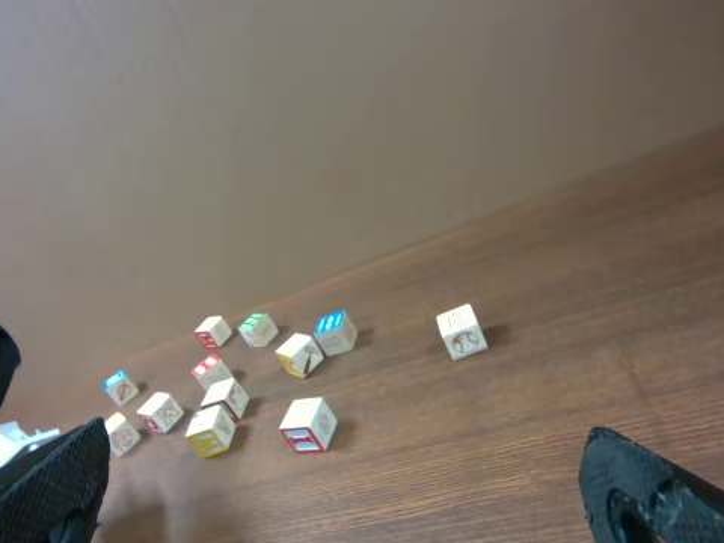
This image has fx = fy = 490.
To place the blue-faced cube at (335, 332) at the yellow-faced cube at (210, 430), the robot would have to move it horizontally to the left in the image.
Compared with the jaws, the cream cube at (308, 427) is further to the left in the image.
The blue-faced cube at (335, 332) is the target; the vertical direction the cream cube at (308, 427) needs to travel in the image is up.
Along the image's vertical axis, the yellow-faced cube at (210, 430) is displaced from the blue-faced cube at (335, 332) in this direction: down.
